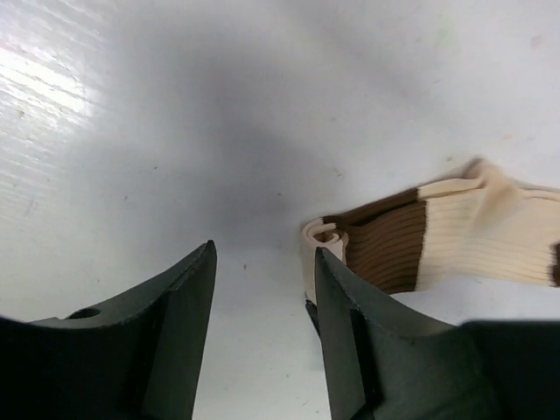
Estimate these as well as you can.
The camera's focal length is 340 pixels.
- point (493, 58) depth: 18.3 cm
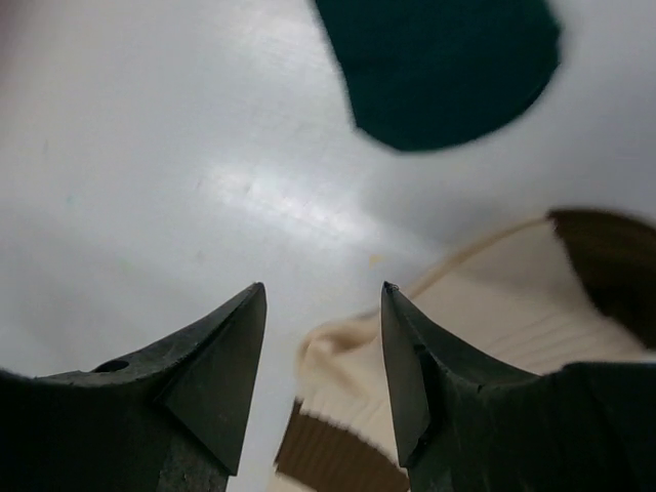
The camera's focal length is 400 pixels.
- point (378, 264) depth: 20.1 cm
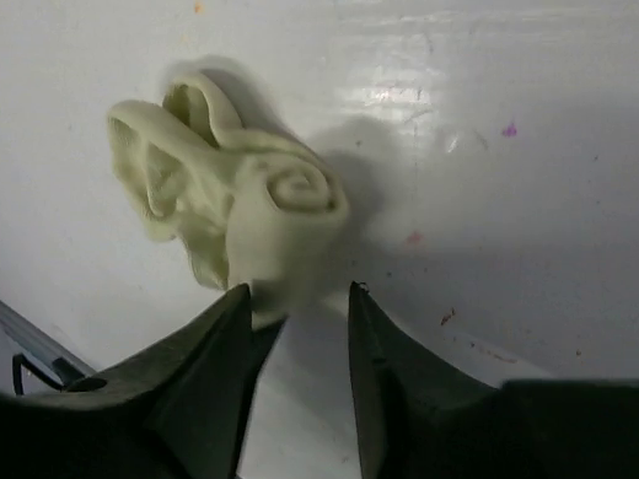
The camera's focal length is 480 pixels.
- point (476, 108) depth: 10.6 cm
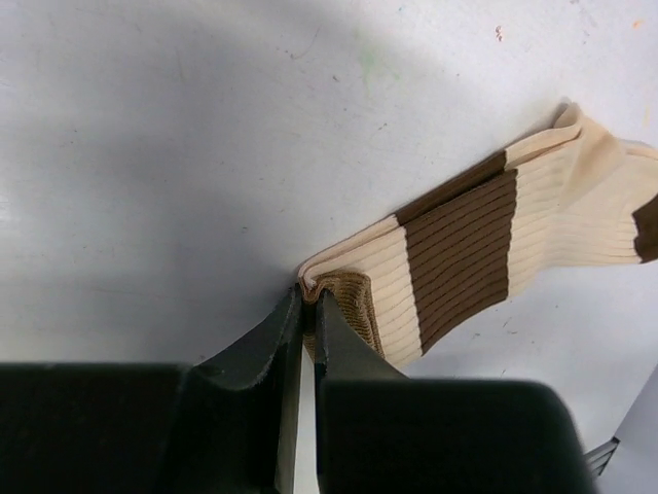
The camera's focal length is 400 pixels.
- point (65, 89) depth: 9.1 cm
